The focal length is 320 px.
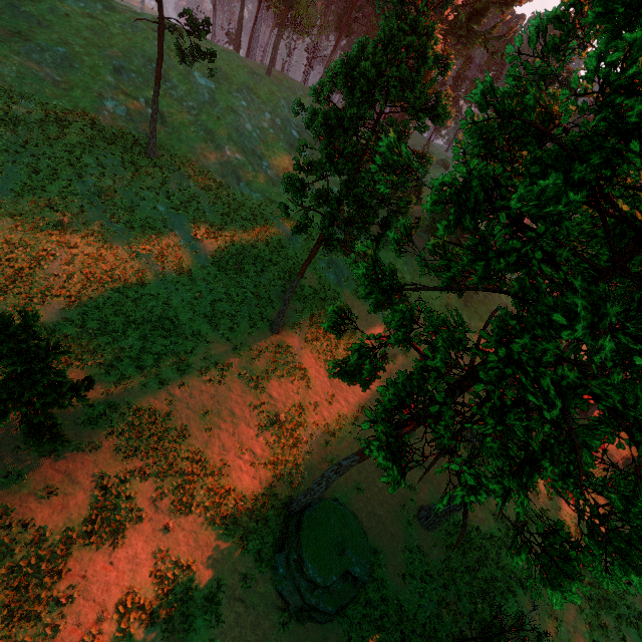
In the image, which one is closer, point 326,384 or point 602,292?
point 602,292

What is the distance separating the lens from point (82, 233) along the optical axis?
80.3ft

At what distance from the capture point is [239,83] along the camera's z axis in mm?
42656

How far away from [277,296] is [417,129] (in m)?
18.6

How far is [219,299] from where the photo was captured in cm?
2744

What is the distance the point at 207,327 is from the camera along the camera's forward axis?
1019 inches

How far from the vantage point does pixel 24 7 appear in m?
31.1

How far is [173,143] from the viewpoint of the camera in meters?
33.7

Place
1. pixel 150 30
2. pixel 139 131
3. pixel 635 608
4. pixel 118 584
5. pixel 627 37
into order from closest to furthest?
1. pixel 627 37
2. pixel 118 584
3. pixel 635 608
4. pixel 139 131
5. pixel 150 30

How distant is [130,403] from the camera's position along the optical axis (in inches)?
791

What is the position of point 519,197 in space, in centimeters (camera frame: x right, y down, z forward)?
(307, -192, 497)

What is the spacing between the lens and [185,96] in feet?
122

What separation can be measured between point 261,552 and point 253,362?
12.3m

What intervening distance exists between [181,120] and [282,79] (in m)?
25.8

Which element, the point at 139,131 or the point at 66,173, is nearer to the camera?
the point at 66,173

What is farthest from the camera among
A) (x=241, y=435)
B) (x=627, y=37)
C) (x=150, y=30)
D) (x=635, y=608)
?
(x=150, y=30)

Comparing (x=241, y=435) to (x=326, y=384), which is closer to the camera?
(x=241, y=435)

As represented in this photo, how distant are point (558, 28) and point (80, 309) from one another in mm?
26549

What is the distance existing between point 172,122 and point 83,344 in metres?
26.8

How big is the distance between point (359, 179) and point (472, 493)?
14870 millimetres

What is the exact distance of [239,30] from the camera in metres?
52.8

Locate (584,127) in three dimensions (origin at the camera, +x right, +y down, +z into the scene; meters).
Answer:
(4.75, -3.48, 5.79)

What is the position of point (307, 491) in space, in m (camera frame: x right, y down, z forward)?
(-0.77, 9.66, 18.23)
